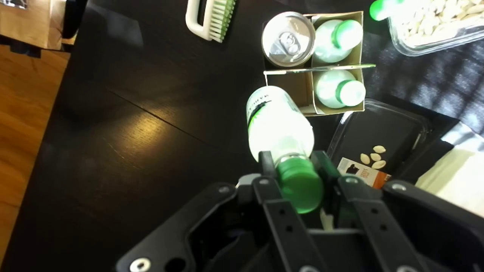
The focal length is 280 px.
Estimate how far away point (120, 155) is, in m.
0.514
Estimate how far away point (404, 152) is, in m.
0.444
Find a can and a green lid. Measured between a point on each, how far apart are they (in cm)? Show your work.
Can: pixel (289, 32), depth: about 28.4 cm
Green lid: pixel (300, 180), depth: about 14.0 cm
Gap in the image plane: about 13.1 cm
Depth gap = 28.4 - 14.0 = 14.4 cm
Straight-line distance = sqrt(gap in the image plane^2 + depth gap^2) = sqrt(13.1^2 + 14.4^2) = 19.5 cm
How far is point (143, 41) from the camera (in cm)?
45.6
